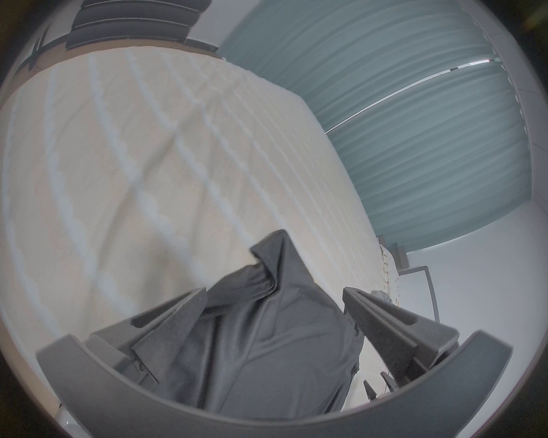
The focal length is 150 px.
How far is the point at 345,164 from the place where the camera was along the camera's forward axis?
1.304 meters

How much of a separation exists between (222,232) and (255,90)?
481 millimetres

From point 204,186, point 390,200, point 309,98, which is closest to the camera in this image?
point 204,186

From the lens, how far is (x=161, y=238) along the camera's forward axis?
123mm

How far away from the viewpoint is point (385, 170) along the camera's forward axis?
114.8 centimetres

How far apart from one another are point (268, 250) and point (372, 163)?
4.782ft

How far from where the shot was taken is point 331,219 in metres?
0.447

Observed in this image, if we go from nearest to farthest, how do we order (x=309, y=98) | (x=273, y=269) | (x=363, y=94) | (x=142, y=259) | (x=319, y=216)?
(x=142, y=259)
(x=273, y=269)
(x=319, y=216)
(x=363, y=94)
(x=309, y=98)

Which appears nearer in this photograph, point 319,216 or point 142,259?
point 142,259

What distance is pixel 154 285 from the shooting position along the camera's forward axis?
4.14 inches

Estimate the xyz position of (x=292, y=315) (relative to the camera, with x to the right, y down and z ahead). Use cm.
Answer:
(3.2, 15.7, 21.0)

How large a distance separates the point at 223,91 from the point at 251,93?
0.133 meters

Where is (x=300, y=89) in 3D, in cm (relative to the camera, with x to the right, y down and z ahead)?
(24.8, -119.8, 108.4)

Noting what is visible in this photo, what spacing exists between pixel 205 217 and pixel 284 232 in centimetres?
13.3

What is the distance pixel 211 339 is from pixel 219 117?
13.03 inches

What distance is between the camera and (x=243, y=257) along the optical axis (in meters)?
0.184

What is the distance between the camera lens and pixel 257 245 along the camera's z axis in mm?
202

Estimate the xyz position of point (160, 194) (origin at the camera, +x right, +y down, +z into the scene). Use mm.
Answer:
(-119, -26, 132)

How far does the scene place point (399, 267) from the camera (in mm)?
1294

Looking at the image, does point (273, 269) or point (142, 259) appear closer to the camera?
point (142, 259)

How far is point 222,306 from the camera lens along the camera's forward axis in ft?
0.461

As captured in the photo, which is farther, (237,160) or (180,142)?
(237,160)

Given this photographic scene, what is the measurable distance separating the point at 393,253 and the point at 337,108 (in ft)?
5.616
